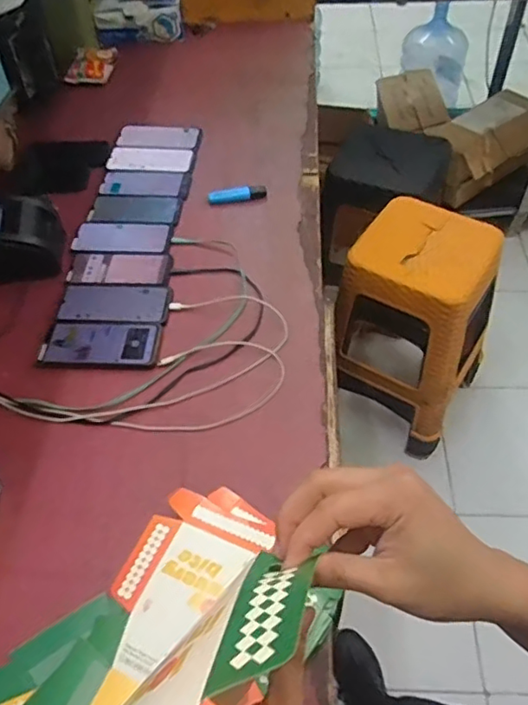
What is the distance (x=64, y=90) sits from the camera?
4.368ft

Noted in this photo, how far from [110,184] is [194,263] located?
0.996 feet

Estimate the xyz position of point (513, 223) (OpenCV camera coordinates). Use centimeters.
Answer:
(92.8, -47.7, 214.3)

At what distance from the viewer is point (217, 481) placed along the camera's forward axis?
27.71 inches

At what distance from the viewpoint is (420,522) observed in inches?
10.90

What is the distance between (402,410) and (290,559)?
49.66 inches

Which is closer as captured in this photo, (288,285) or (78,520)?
(78,520)

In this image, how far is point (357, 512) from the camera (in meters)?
0.28

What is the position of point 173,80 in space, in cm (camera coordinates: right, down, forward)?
(-22.1, -66.4, 141.6)

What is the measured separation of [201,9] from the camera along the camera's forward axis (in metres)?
1.51

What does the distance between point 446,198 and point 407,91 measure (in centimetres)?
49.3

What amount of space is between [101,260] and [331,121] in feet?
4.34

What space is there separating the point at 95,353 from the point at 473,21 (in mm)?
2408

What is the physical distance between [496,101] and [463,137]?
34.0cm

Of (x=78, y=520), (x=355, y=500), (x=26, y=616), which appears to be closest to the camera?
(x=355, y=500)

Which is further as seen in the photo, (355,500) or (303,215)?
(303,215)

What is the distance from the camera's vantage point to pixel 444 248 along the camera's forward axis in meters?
1.32

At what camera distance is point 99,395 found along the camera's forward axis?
79.9 centimetres

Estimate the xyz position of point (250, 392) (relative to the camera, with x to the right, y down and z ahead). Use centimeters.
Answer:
(-1.8, 5.5, 78.7)

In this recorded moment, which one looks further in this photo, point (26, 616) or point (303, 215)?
point (303, 215)

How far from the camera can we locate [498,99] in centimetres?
209.8

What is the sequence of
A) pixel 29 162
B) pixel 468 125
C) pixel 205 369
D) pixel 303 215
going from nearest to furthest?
pixel 205 369, pixel 303 215, pixel 29 162, pixel 468 125

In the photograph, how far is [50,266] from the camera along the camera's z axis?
0.95m
